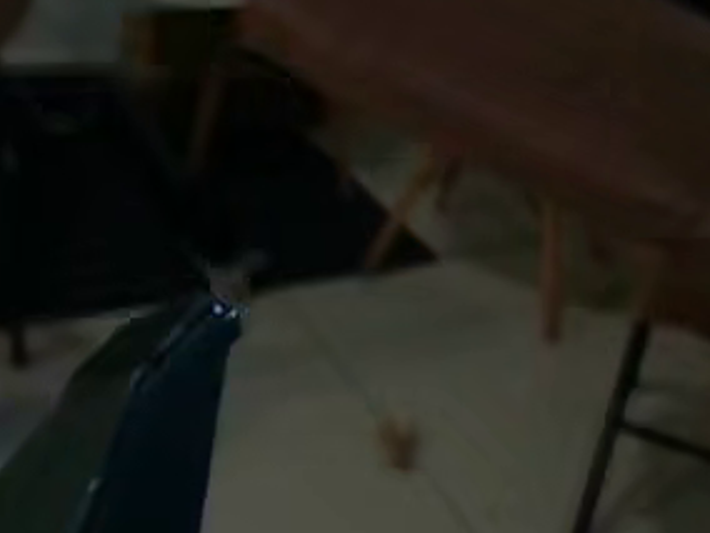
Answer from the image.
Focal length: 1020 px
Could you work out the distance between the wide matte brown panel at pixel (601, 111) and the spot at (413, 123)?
Approx. 0.04 m

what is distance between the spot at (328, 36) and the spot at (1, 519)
Approx. 0.13 m

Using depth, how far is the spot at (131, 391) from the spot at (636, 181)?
Approx. 0.13 m

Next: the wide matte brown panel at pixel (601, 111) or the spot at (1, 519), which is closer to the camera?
The spot at (1, 519)

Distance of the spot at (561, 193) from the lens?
Approx. 0.19 m

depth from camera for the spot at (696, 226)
Approx. 0.19 m

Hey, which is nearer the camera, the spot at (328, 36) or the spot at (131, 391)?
The spot at (131, 391)

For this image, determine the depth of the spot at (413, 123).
Approx. 0.19 m

